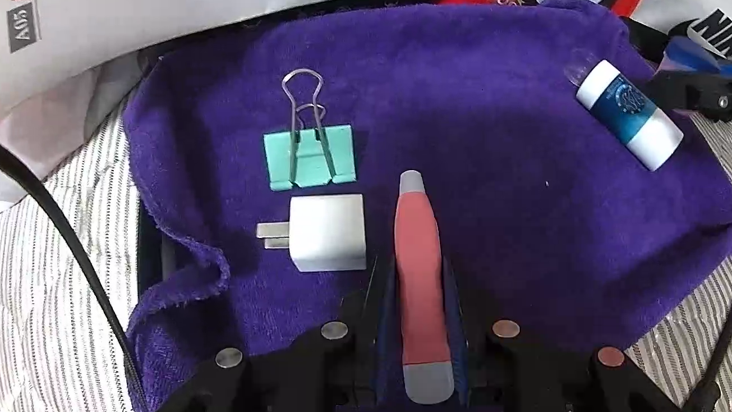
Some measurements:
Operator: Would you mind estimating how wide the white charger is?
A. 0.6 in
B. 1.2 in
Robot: B
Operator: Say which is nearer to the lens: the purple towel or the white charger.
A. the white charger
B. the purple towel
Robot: A
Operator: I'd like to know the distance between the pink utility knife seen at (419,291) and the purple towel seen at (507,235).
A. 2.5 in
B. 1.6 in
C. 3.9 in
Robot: A
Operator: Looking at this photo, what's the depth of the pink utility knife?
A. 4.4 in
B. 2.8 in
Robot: A
